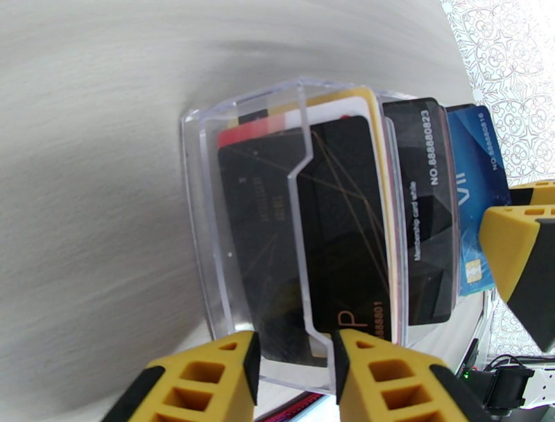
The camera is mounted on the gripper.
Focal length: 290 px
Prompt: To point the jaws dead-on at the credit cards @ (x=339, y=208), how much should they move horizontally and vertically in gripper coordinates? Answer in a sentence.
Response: The sideways and vertical offset from the gripper's axis to the credit cards @ (x=339, y=208) is 1.2 cm to the right and 4.8 cm up.

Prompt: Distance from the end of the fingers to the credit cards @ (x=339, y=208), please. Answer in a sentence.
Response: From the end effector fingertips to the credit cards @ (x=339, y=208) it is 5.1 cm.

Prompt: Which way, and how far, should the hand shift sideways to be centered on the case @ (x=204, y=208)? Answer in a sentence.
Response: In the left-right direction, the case @ (x=204, y=208) is displaced from the claw by 3.2 cm to the left.

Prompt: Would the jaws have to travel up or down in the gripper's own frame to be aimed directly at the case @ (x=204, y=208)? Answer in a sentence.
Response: To aim directly at the case @ (x=204, y=208), the end effector must shift, in its own frame, up.

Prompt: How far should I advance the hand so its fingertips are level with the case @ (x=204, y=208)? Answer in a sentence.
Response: For the fingertips to be even with the case @ (x=204, y=208), the arm must advance 3.4 cm.

